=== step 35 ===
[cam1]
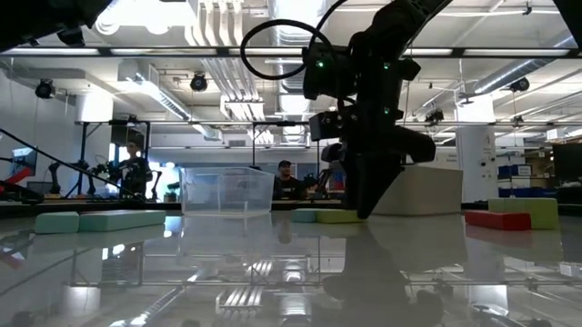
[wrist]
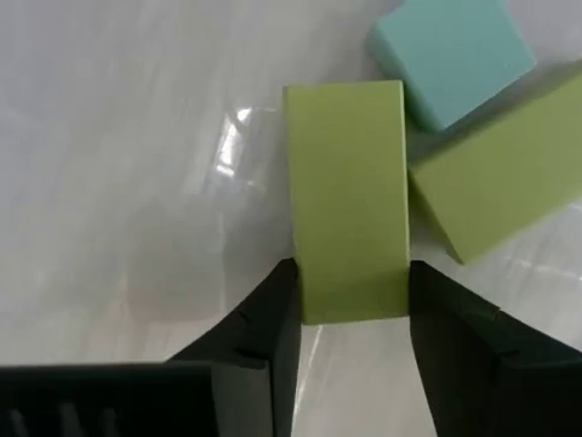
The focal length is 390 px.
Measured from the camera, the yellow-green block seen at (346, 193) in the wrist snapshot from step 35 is 95 millimetres away.
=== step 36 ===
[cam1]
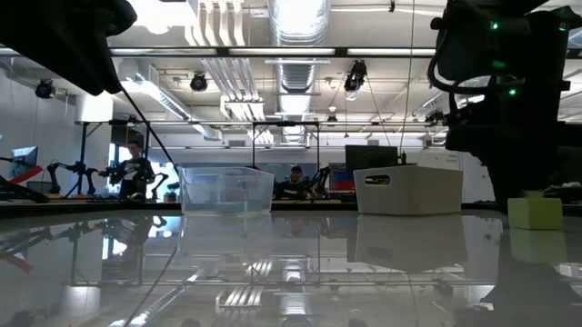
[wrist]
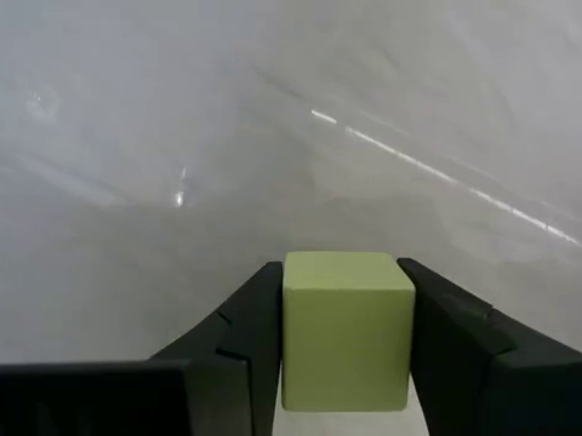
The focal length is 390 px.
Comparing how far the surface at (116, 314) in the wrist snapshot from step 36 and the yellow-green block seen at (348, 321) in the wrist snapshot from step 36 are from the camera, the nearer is the yellow-green block seen at (348, 321) in the wrist snapshot from step 36.
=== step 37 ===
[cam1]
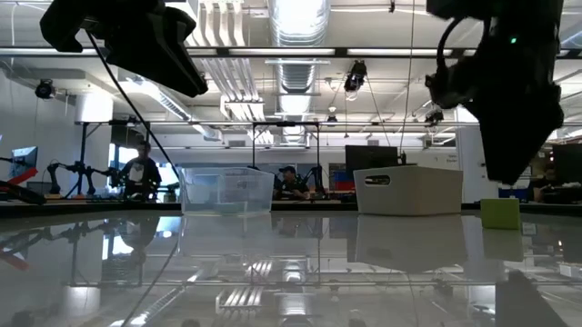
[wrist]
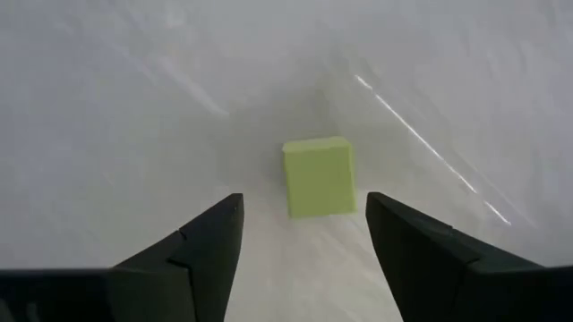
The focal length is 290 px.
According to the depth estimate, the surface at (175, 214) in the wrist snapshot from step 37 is 170 millimetres from the camera.
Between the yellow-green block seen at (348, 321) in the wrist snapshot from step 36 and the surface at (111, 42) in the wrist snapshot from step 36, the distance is 103 millimetres.
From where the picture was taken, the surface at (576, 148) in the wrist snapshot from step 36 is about 125 millimetres away.
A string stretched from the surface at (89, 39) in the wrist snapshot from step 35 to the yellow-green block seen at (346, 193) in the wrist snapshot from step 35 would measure 79 millimetres.
